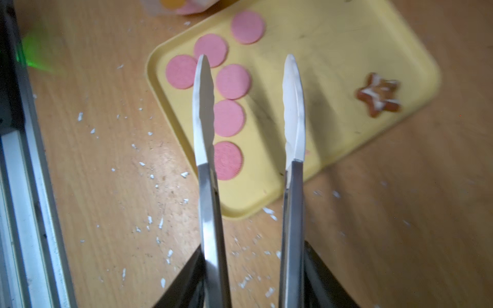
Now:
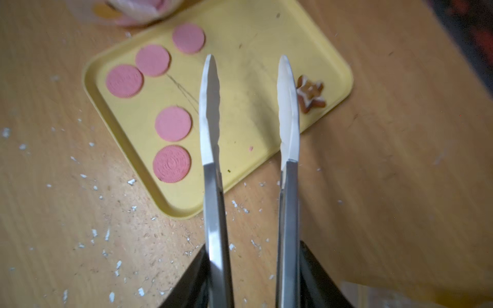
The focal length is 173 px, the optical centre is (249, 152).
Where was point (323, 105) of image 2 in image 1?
[396, 108]
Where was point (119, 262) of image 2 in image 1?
[170, 251]
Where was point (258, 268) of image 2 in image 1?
hidden
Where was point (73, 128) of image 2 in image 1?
[134, 117]
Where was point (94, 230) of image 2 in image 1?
[149, 217]
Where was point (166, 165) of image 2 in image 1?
[218, 161]
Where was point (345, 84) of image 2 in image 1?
[427, 84]
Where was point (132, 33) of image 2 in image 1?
[192, 22]
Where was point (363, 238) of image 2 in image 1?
[433, 270]
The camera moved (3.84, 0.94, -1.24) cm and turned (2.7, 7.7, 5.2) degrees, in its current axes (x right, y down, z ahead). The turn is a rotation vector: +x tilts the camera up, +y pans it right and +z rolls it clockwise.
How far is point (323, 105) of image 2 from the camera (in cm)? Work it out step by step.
In image 1: (396, 108)
Lens distortion: small
With the camera's turn undone = (396, 108) rotated by (-2.7, -7.7, -5.2) degrees = (355, 110)
Disparity in x = 355 - 323 = 32 px
Pixels from centre = 355 - 249 = 106 px
Depth = (focal length · move right - pixels from centre · move ahead) / disparity = (173 · 3.84 - 106 · (-1.24)) / 32 = (664.32 - (-131.44)) / 32 = 795.76 / 32 = 24.9 cm
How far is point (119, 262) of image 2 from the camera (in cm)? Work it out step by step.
In image 1: (170, 251)
Lens distortion: small, but non-square pixels can throw off triangulation
Depth by eye ≈ 18.8 cm
